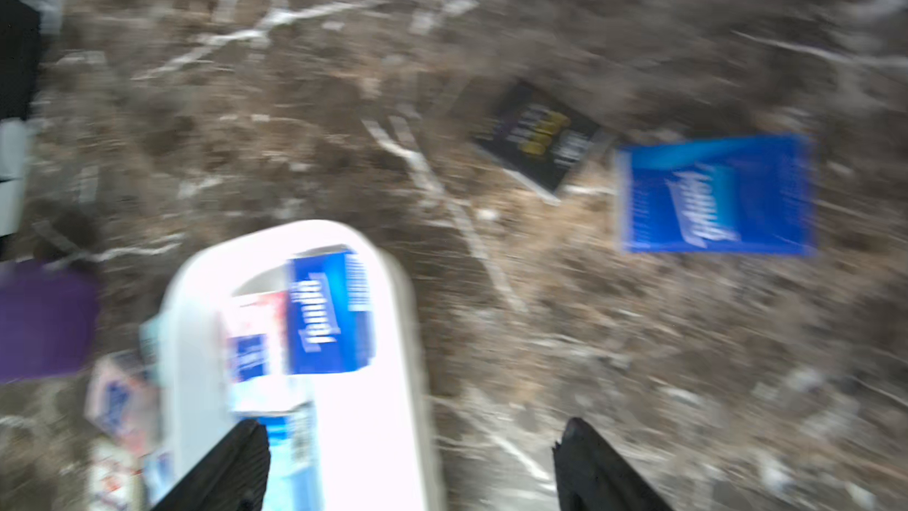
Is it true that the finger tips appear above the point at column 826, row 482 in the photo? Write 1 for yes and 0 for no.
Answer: 1.
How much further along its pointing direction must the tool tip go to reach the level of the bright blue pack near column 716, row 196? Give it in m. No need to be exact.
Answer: The bright blue pack near column 716, row 196 is 0.10 m ahead.
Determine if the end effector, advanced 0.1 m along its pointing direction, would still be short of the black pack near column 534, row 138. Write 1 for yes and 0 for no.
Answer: 1
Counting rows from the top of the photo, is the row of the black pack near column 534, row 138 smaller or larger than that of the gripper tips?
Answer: The row number is smaller for the black pack near column 534, row 138.
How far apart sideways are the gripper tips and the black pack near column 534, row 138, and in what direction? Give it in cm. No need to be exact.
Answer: Should be 7 cm right.
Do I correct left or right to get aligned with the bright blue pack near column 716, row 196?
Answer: right
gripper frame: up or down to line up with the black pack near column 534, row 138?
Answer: Go up.
